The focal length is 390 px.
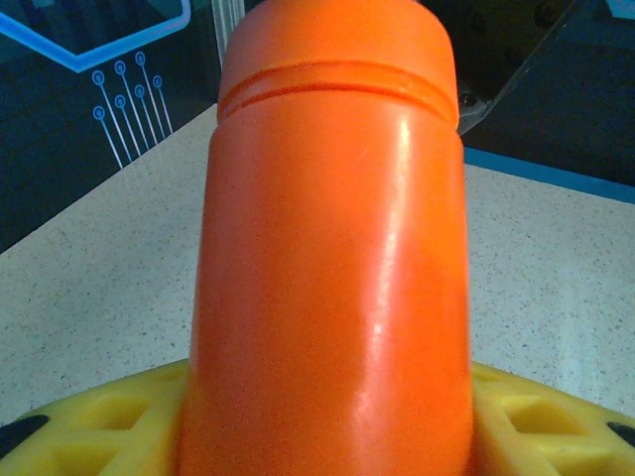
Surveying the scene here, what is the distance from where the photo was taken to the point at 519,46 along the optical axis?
0.110 metres

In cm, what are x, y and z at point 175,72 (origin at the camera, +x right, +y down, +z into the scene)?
(-22.1, -25.5, 59.5)

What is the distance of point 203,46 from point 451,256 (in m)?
0.689

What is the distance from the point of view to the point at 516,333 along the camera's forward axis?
1.213 feet

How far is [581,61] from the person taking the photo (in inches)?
19.32

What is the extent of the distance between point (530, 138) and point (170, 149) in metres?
0.548

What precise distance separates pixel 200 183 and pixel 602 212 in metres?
0.538

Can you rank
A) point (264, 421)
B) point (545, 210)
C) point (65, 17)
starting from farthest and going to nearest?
point (545, 210) > point (65, 17) > point (264, 421)

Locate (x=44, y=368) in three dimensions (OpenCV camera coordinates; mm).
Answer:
(-241, 116, 337)

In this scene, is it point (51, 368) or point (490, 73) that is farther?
point (51, 368)

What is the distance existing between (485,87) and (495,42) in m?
0.016

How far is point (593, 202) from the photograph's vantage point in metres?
0.516

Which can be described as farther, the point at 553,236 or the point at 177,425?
the point at 553,236

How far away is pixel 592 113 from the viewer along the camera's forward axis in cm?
52.0

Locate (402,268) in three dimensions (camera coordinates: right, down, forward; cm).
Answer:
(1.2, 0.5, 5.7)

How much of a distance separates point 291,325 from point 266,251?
0.037 ft

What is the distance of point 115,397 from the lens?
0.068 metres

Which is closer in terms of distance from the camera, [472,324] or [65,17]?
[472,324]

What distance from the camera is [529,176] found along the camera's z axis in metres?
0.573

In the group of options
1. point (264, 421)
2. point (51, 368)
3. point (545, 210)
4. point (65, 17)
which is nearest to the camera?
point (264, 421)

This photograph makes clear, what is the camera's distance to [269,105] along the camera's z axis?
0.060 m

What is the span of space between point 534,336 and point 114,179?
54.9 cm

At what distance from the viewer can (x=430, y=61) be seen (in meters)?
0.063
